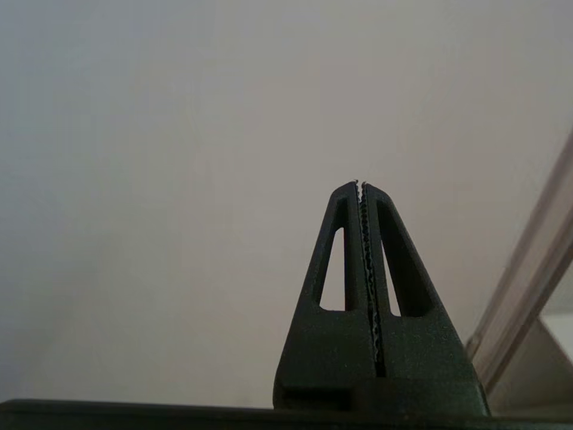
Which one's nearer, the surface at (438,153) or the surface at (36,354)? The surface at (438,153).
Of the two, the surface at (247,398) and the surface at (174,294), which one is farther back? The surface at (247,398).
Compute the depth of the surface at (244,349) in camera coordinates. [cm] A rough figure will do. 58 centimetres.
From the camera, how far is the surface at (553,260)? [cm] A rough figure will do. 50 centimetres.
need distance the surface at (36,354) to the surface at (43,227)
[cm] A rough figure will do. 23 centimetres.
What's the distance to the surface at (43,227) from the camera position? [cm] A rough figure will do. 42 centimetres.
how far the surface at (174,294) from the surface at (553,260)
[cm] A rough figure will do. 51 centimetres.
